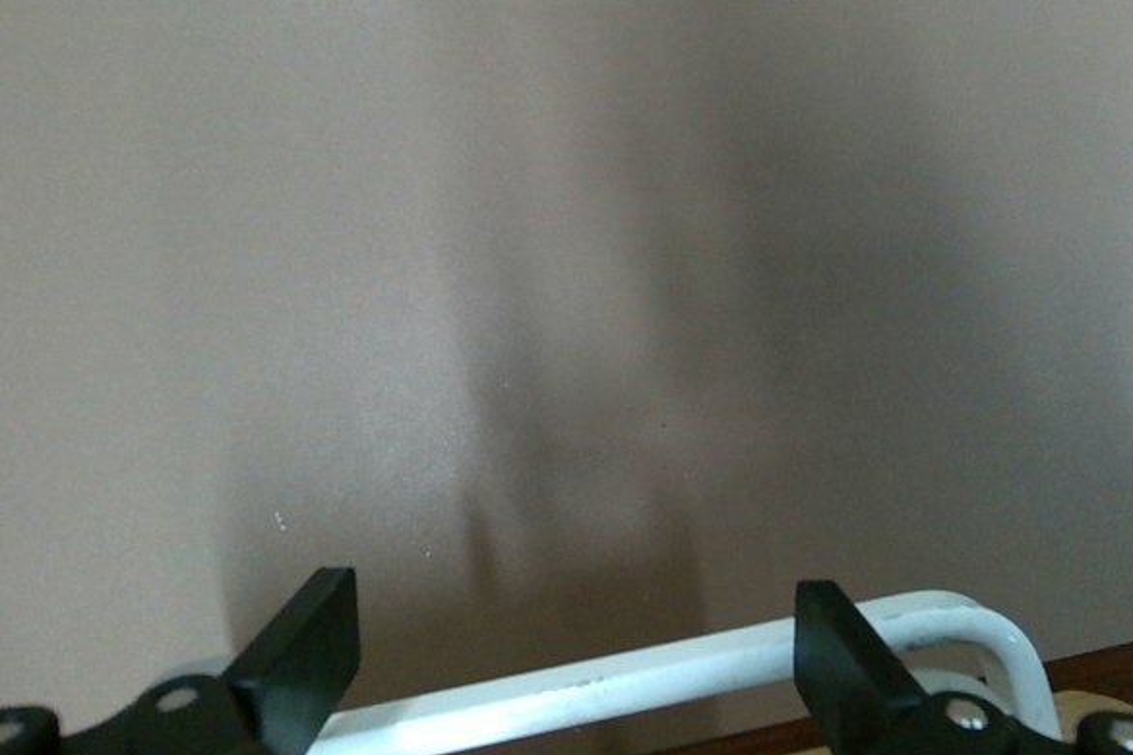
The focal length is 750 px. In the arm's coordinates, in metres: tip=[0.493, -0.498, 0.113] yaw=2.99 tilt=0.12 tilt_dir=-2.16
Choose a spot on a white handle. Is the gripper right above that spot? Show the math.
White handle: at (678, 670)
Where the gripper would land: (583, 475)
Offset right in the image ≈ 0.020 m
Offset up in the image ≈ -0.010 m
Image right, in the arm's axes = (cos(yaw), sin(yaw)) = (cos(2.99), sin(2.99)) = (-0.989, 0.151)
Image up, in the arm's axes = (-sin(yaw), cos(yaw)) = (-0.151, -0.989)
Move = offset right × image right + offset up × image up = 0.020 × (-0.989, 0.151) + (-0.010) × (-0.151, -0.989) = (-0.018, 0.013) m
New position = tip + move = (0.493, -0.498) + (-0.018, 0.013) = (0.475, -0.485) m
Length of the move = √((-0.018)² + 0.013²) = 0.022 m
Lined up (within 0.02 m)? 0.022 ≥ 0.02, so no
